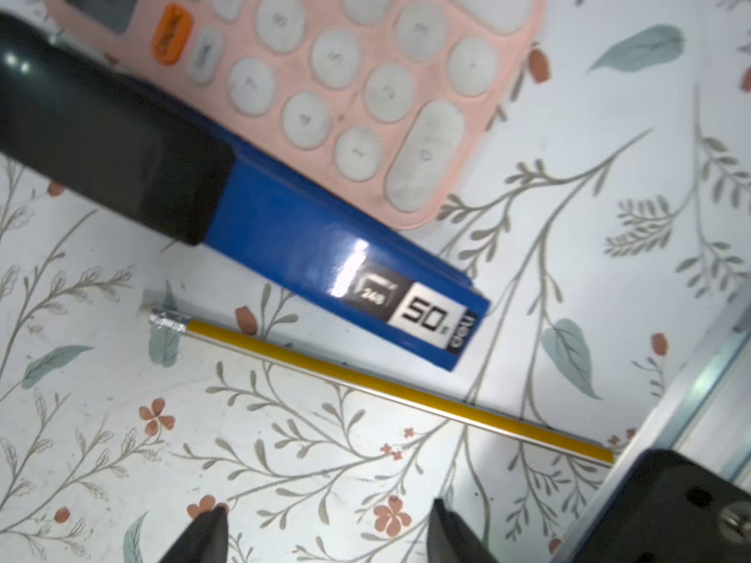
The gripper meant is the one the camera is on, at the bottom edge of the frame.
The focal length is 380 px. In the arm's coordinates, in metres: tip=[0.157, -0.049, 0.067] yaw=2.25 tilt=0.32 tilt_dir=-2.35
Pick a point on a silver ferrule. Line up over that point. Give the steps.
Silver ferrule: pixel (170, 320)
Going straight down, the gripper lands at: (340, 424)
Gap right in the picture ≈ -0.065 m
Gap up in the picture ≈ 0.040 m
Picture right, in the arm's axes = (cos(yaw), sin(yaw)) = (cos(2.25), sin(2.25)) = (-0.628, 0.778)
Picture up, in the arm's axes = (-sin(yaw), cos(yaw)) = (-0.778, -0.628)
Move = gap right × picture right + gap up × picture up = -0.065 × (-0.628, 0.778) + 0.040 × (-0.778, -0.628) = (0.010, -0.076) m
New position = tip + move = (0.157, -0.049) + (0.010, -0.076) = (0.167, -0.125) m
Length of the move = √(0.010² + (-0.076)²) = 0.077 m
Lined up before the move (within 0.02 m)? 0.077 ≥ 0.02, so no
